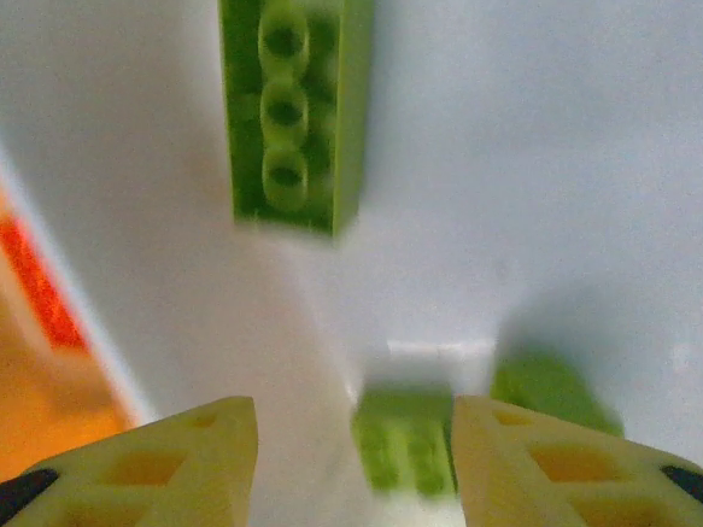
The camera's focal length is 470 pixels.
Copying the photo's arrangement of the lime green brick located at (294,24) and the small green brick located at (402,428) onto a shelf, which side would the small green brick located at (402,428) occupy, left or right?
right
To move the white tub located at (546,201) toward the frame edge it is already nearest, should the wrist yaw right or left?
left
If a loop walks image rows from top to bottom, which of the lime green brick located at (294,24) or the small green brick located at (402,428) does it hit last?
the small green brick
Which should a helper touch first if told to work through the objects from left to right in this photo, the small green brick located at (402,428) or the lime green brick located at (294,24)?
the lime green brick
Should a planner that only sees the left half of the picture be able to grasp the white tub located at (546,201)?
no
